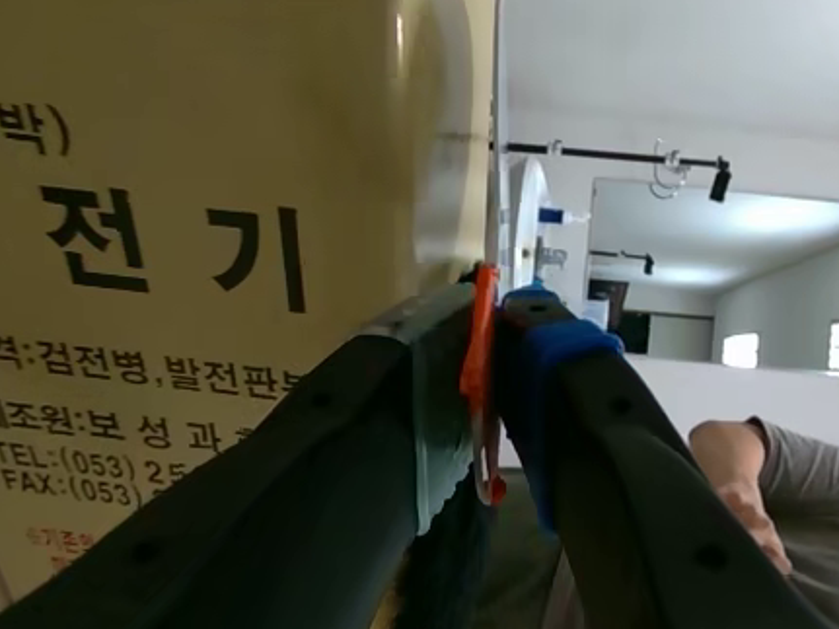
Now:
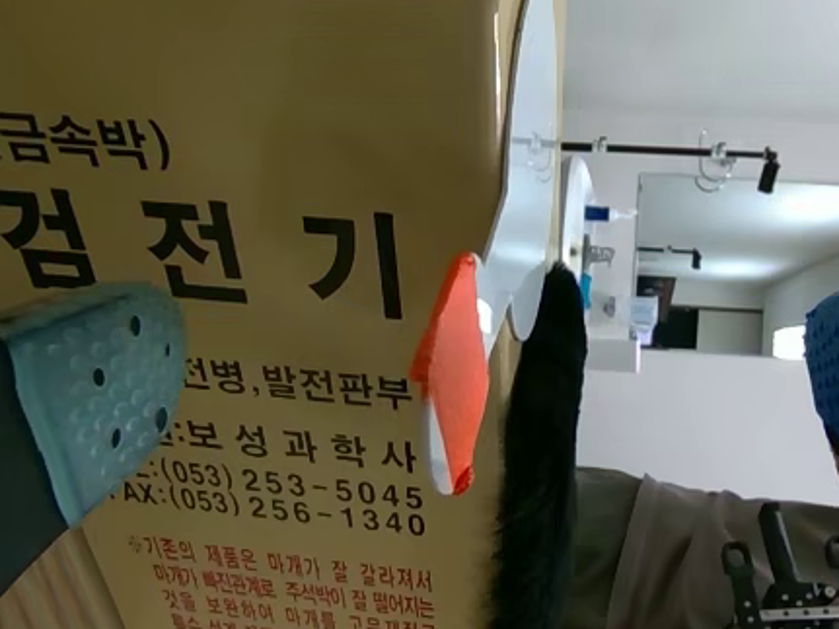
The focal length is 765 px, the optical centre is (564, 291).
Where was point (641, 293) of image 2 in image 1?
[592, 296]
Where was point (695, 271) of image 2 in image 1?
[648, 277]
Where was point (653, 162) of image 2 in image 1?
[607, 167]
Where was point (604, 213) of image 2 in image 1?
[558, 215]
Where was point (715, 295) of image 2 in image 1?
[667, 300]
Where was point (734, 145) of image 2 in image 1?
[688, 153]
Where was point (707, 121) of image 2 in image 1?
[664, 130]
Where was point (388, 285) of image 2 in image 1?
[292, 279]
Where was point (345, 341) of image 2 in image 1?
[249, 334]
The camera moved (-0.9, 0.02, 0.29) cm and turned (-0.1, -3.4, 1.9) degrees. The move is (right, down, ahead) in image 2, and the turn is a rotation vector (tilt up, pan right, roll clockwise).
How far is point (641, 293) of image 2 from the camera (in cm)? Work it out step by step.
Same point in image 1: (592, 296)
Lens distortion: small
Without the rotation = (592, 296) rotated by (0.1, 3.4, -1.9) degrees = (638, 293)
Shift in x = 638 − 641 = -3 px, too small to triangulate
Estimated depth ≈ 274.2 cm
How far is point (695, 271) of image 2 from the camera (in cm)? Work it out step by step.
Same point in image 1: (648, 277)
Lens distortion: small
Without the rotation = (648, 277) rotated by (0.1, 3.4, -1.9) degrees = (694, 272)
Shift in x = 694 − 695 = -1 px, too small to triangulate
Estimated depth ≈ 280.7 cm
